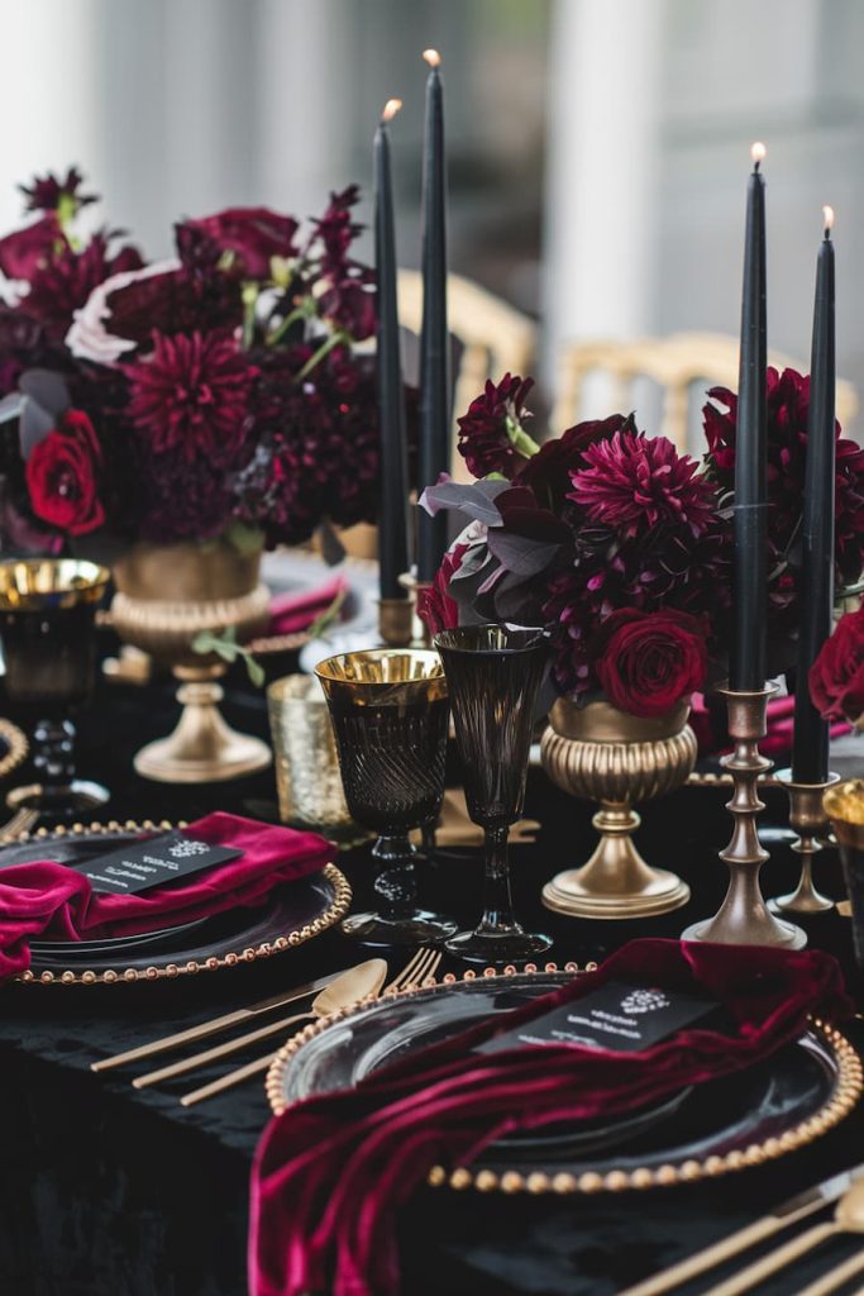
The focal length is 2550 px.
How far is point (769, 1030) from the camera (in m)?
1.363
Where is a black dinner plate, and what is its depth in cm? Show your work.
Pixel: (583, 1140)
Edges: (304, 1043), (820, 1110)
Size in pixels = √((820 - 304)² + (1110 - 1043)²) = 520 px
True size ≈ 27.3 cm
Distance from the camera = focal length · true size / size in pixels = 2550 · 27.3 / 520 = 133.9 cm
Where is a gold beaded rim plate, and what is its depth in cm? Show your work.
Pixel: (186, 965)
Edges: (3, 843), (339, 920)
Size in pixels = √((339 - 3)² + (920 - 843)²) = 345 px
True size ≈ 20.6 cm
Distance from the camera = focal length · true size / size in pixels = 2550 · 20.6 / 345 = 152.3 cm
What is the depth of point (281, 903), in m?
1.612
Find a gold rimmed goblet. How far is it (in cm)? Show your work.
Pixel: (390, 775)
Edges: (382, 648), (402, 940)
Size in pixels = √((402 - 382)² + (940 - 648)²) = 293 px
True size ≈ 17.9 cm
Distance from the camera = focal length · true size / size in pixels = 2550 · 17.9 / 293 = 155.8 cm
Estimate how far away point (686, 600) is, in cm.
155.1
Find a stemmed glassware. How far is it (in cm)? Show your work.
Pixel: (495, 765)
Edges: (492, 625), (497, 962)
Size in pixels = √((497 - 492)² + (962 - 625)²) = 337 px
True size ≈ 20.0 cm
Distance from the camera = focal length · true size / size in pixels = 2550 · 20.0 / 337 = 151.3 cm
